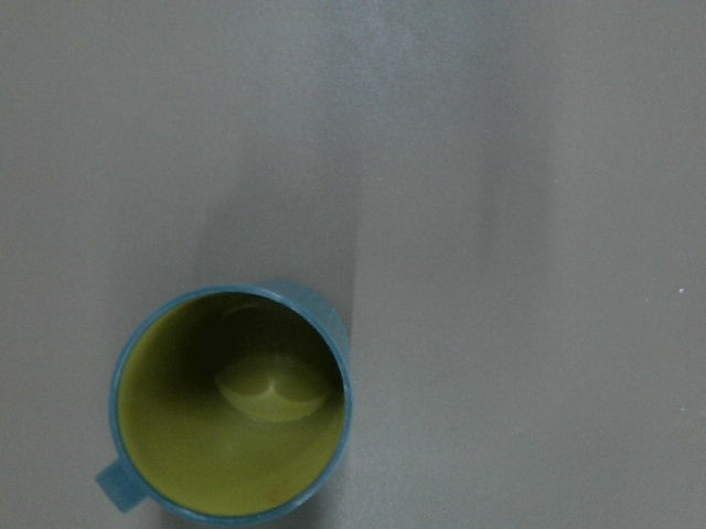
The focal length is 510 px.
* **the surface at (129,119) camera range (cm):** 27.3
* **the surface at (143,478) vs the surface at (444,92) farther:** surface at (444,92)
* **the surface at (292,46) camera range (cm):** 27.2
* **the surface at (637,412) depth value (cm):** 27.3
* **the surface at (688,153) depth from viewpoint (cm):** 27.1
